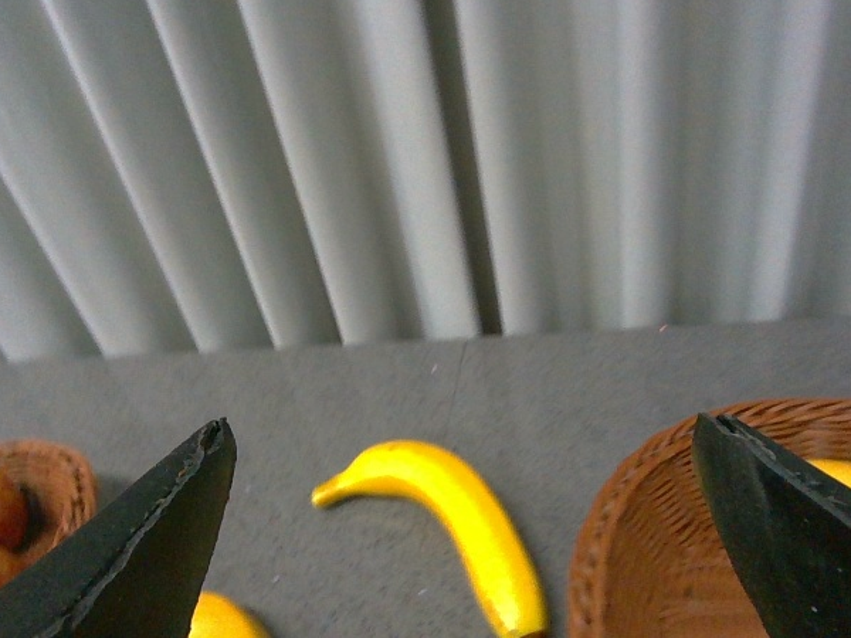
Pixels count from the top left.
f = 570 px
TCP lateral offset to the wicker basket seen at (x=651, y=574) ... 12.7 centimetres right
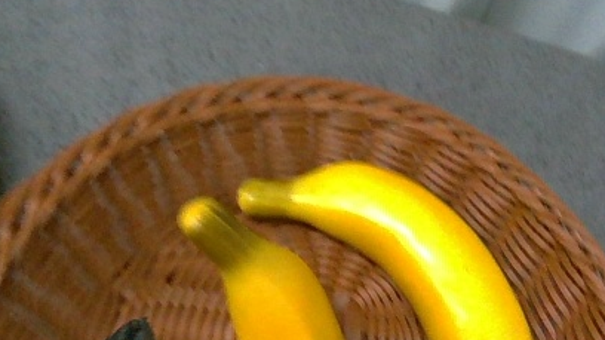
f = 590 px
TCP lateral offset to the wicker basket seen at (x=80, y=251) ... 10.2 centimetres left
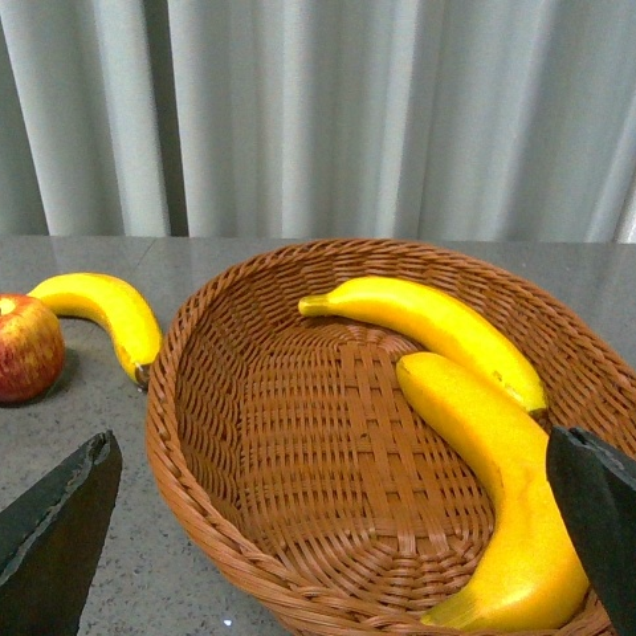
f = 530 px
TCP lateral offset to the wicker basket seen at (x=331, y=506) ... 2.1 centimetres right
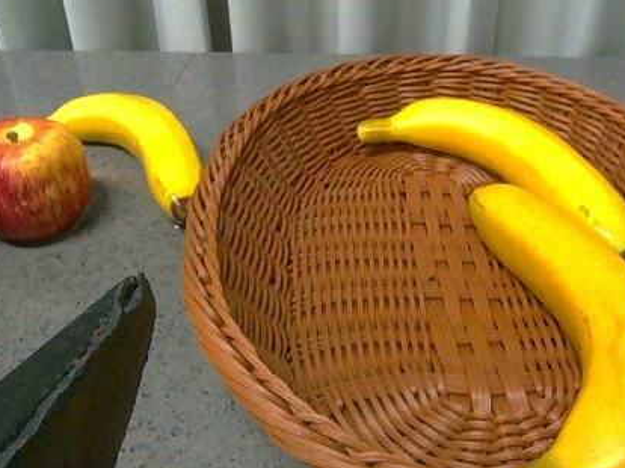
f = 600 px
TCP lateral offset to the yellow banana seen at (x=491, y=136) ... 9.4 centimetres right
